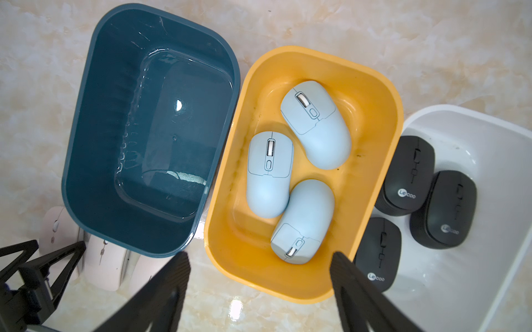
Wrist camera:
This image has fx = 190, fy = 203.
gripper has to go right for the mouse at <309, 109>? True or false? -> true
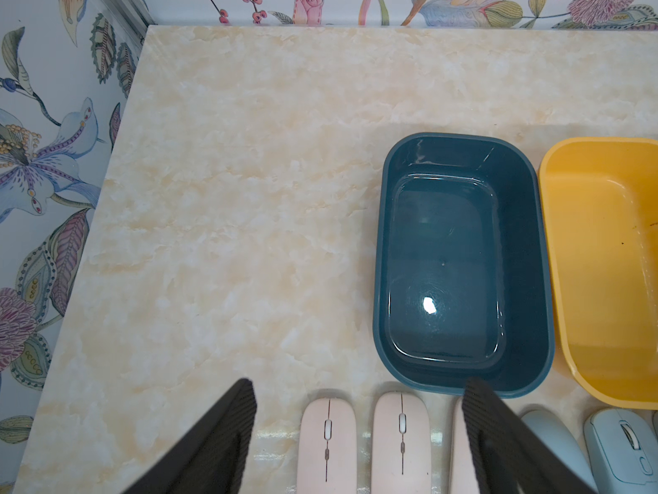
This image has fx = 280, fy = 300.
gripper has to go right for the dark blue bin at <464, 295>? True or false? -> true
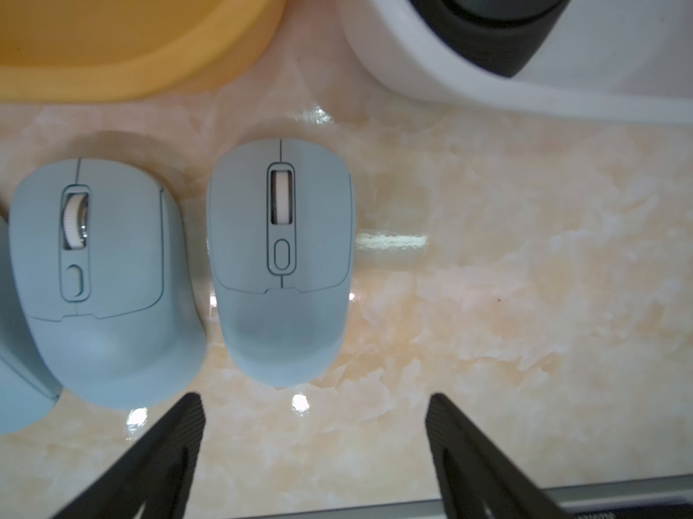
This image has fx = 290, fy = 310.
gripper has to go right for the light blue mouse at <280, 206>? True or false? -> false
